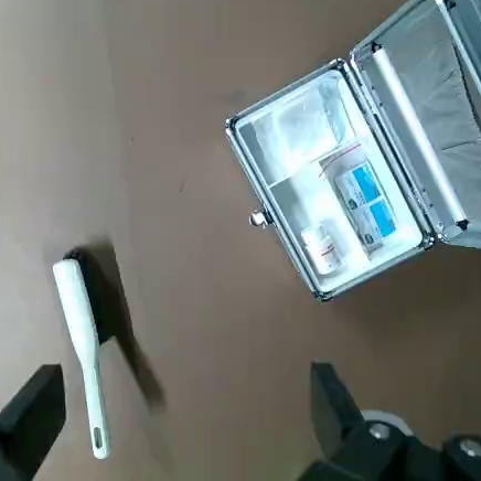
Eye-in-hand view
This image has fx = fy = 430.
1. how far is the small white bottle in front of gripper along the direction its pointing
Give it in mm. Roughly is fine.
370
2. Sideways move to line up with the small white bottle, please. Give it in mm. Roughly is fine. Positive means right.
136
